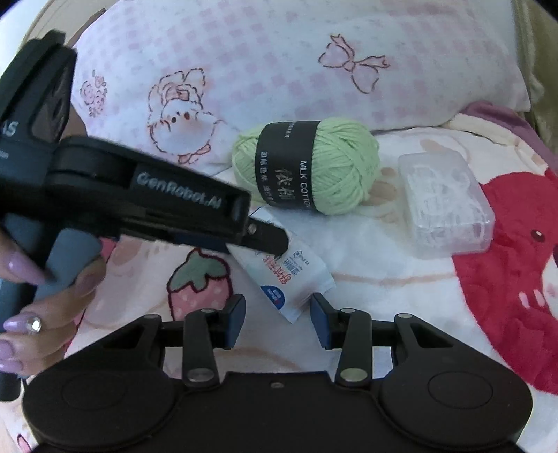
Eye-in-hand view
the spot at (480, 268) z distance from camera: 5.0 in
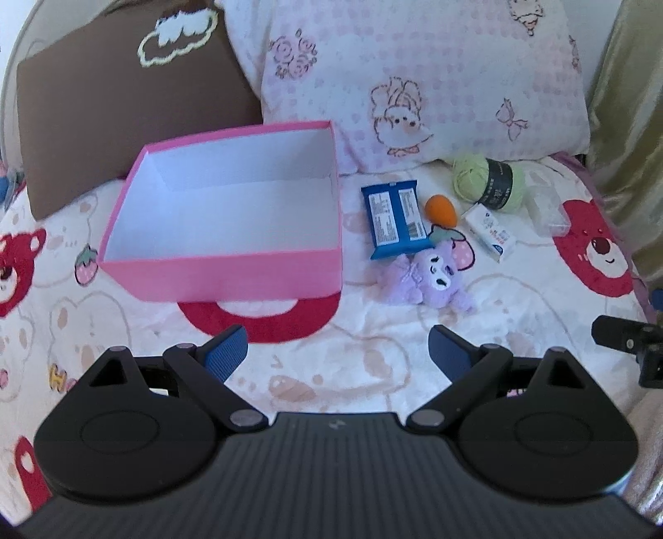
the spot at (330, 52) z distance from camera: 15.1 in
